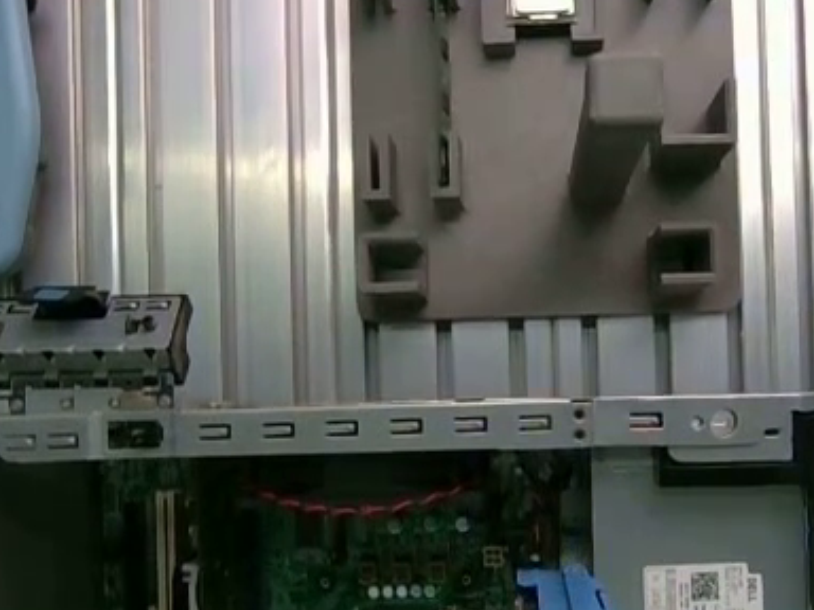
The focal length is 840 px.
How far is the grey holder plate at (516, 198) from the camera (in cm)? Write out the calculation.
Actual size ≈ 19.9 cm
Edges: (354, 116), (731, 102)
Apparent size = √((731 − 354)² + (116 − 102)²) = 377 px
Depth = focal length × actual size ÷ apparent size = 840 × 19.9 ÷ 377 = 44.3 cm
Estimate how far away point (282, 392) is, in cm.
45.4
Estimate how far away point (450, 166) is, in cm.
43.2
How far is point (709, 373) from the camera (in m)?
0.456
